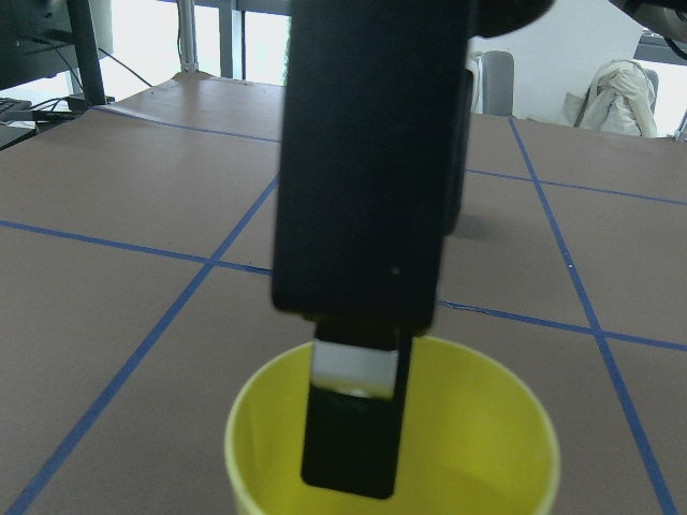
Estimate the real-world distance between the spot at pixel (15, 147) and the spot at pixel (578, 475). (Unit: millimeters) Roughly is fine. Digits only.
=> 822
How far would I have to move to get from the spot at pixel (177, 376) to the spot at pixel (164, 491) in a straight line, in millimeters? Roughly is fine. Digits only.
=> 100
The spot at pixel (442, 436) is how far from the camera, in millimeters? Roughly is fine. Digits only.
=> 150
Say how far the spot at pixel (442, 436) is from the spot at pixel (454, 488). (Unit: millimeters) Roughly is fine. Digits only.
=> 15
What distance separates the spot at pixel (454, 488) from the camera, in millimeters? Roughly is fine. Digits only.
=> 147
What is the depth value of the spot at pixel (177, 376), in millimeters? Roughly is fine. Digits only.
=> 392
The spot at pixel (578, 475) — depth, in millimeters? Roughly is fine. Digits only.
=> 350
